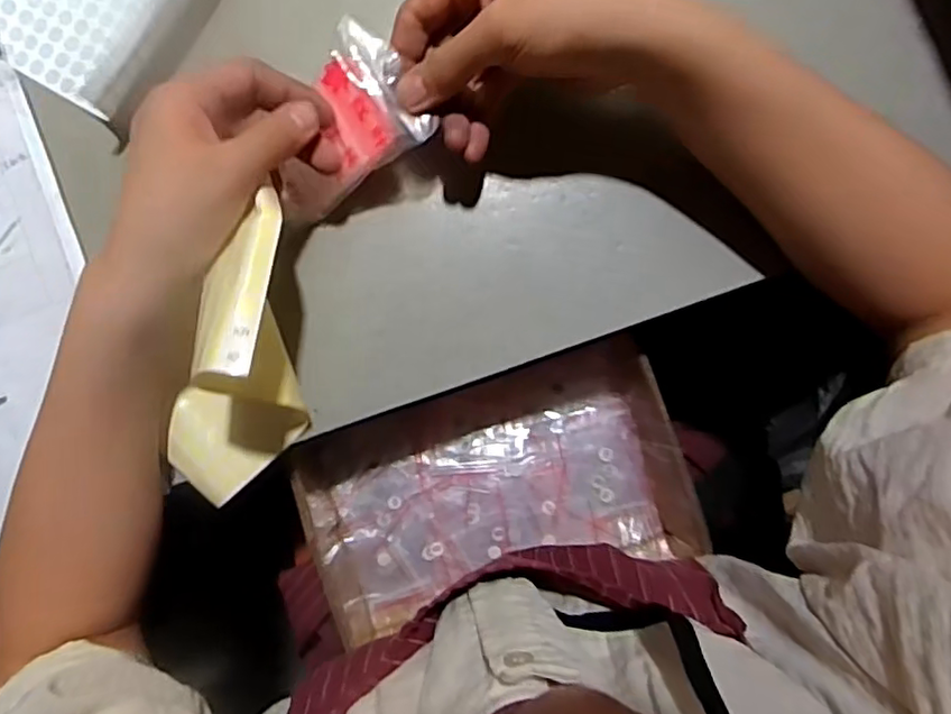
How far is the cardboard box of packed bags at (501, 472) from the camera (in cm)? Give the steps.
Endpoints: (315, 561), (676, 437)
Real size ≈ 27.5 cm
Size in the image = √((676 - 315)² + (561 - 437)²) = 382 px
Focal length ≈ 690 px
Distance = focal length × real size / size in the image = 690 × 27.5 / 382 = 49.7 cm
